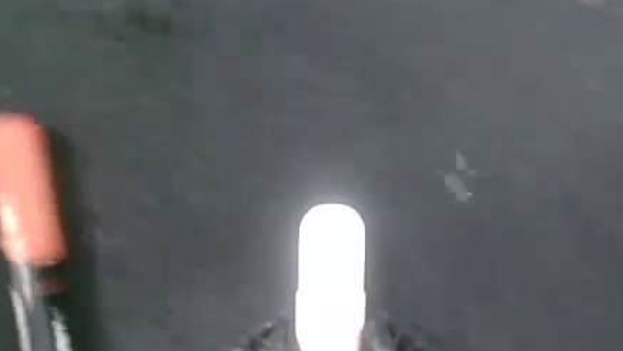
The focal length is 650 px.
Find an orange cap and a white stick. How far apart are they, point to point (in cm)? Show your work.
Orange cap: at (24, 204), depth: about 11.5 cm
White stick: at (331, 263), depth: about 12.3 cm
Offset across the image: about 5.5 cm
Depth offset = 12.3 - 11.5 = 0.8 cm
Straight-line distance = sqrt(offset across the image^2 + depth offset^2) = sqrt(5.5^2 + 0.8^2) = 5.6 cm
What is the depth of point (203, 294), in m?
0.129
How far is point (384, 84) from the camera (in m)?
0.117
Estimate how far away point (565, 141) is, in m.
0.120
